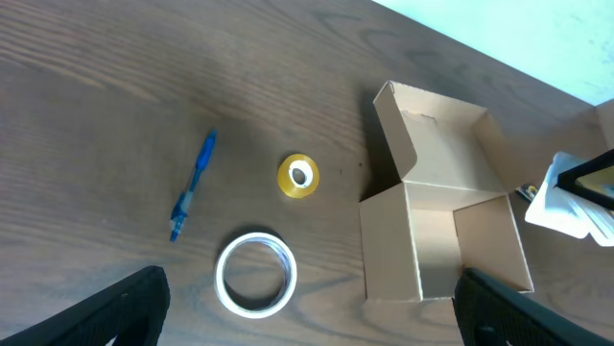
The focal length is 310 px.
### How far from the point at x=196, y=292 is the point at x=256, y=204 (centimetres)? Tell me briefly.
Estimated: 12.1 cm.

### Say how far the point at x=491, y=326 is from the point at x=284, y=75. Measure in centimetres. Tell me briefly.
Roughly 44.7 cm.

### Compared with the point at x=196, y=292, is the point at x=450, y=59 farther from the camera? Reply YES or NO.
YES

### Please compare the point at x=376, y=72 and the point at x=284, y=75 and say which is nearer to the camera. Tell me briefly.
The point at x=284, y=75, I think.

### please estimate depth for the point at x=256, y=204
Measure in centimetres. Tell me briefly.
Roughly 39.3 cm from the viewpoint.

